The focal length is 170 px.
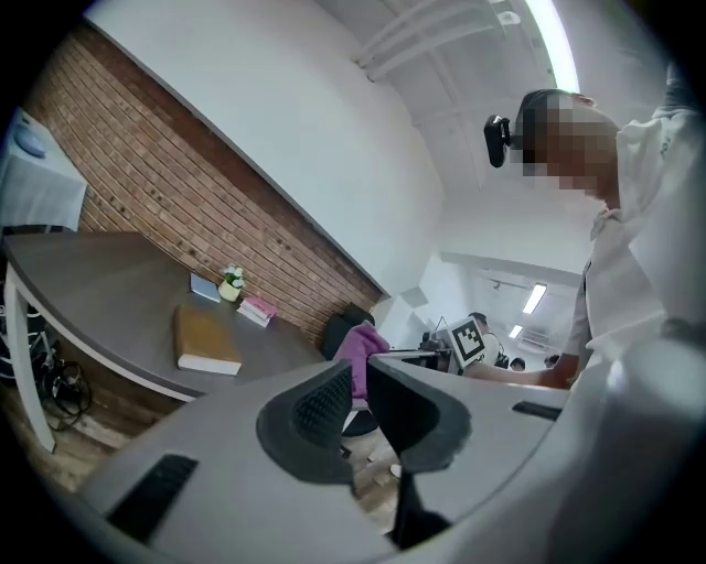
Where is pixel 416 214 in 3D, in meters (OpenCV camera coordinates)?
(0.640, -0.687, 1.636)

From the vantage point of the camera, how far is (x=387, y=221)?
139.3 centimetres

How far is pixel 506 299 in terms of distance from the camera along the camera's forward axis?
2859 mm

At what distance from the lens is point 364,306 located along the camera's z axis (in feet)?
5.38

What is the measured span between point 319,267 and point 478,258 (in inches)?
59.53

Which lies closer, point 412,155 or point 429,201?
point 412,155

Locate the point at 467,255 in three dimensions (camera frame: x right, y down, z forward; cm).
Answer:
(113.3, -24.7, 150.4)

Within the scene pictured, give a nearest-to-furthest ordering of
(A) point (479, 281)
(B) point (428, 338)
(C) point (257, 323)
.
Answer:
1. (B) point (428, 338)
2. (C) point (257, 323)
3. (A) point (479, 281)

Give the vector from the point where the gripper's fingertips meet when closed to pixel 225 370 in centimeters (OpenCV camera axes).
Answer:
(-31.7, 16.5, 19.8)

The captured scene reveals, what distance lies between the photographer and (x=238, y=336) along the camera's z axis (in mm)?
523

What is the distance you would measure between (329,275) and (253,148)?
0.98m

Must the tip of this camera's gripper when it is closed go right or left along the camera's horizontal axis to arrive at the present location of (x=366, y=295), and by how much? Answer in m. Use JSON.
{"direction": "right", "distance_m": 0.101}

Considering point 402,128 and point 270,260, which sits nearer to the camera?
point 270,260

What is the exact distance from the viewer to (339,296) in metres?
1.41

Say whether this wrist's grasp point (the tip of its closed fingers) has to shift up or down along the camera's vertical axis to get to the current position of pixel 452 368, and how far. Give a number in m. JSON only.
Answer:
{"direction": "down", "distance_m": 0.077}

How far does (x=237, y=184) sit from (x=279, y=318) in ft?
2.93

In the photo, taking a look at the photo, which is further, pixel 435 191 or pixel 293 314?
pixel 435 191

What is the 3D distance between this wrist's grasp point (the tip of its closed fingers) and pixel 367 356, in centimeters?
14.6

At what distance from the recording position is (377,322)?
63.16 inches

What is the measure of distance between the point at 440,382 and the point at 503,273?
3.52 m

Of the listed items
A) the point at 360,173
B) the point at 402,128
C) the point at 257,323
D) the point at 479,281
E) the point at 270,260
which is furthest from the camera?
the point at 479,281

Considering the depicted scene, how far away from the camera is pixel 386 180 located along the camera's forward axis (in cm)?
128.6

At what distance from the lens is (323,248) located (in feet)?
4.01

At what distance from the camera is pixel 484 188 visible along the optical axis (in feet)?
5.47

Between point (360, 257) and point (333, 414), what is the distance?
1232 mm

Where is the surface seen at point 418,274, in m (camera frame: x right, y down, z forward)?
(0.621, -0.043, 1.584)

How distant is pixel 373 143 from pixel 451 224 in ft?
4.19
